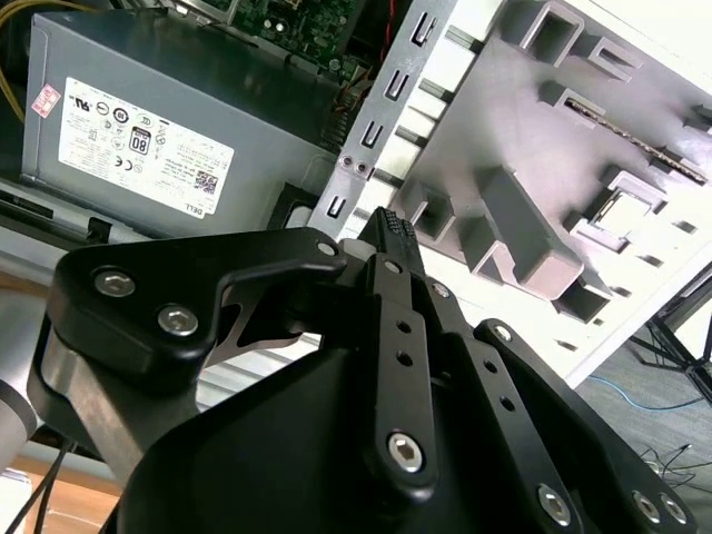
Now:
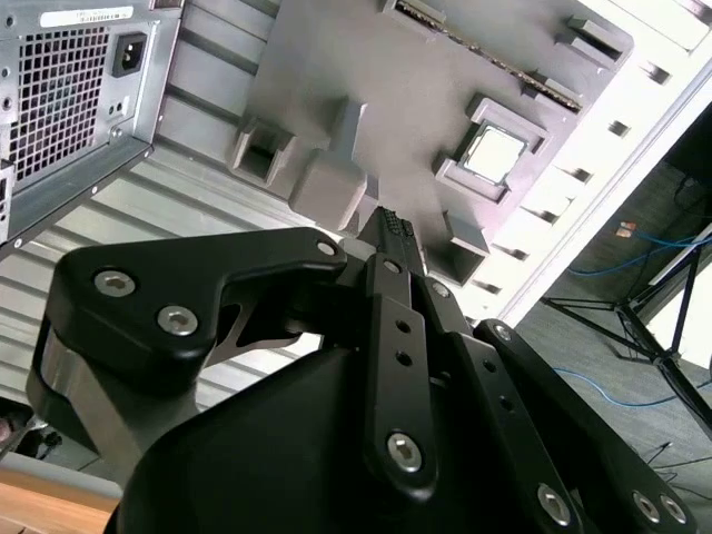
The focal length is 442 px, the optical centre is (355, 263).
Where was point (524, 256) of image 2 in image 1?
[628, 294]
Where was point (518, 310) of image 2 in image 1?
[615, 339]
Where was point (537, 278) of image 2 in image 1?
[637, 311]
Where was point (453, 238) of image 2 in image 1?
[585, 285]
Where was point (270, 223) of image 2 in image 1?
hidden
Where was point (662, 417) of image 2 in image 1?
[682, 420]
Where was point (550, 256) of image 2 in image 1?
[651, 294]
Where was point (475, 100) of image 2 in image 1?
[611, 171]
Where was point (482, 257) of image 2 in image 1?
[607, 300]
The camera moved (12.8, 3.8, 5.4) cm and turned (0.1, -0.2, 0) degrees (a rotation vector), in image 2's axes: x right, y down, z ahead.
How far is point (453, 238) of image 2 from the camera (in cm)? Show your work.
Match in image 1: (585, 285)
Lens distortion: small
Corrected for the turn = (585, 285) rotated by (-0.1, 0.2, 0) degrees = (587, 286)
Shift in x = 587 - 453 = 134 px
Pixels from centre = 587 - 355 = 232 px
Depth = (focal length × move right - pixels from centre × move ahead) / shift = (442 × 12.8 - 232 × 5.4) / 134 = (5657.6 - 1252.8) / 134 = 4404.8 / 134 = 32.9 cm
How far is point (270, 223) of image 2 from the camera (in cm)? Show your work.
Match in image 1: hidden, so can't triangulate
Depth by eye ≈ 37.3 cm
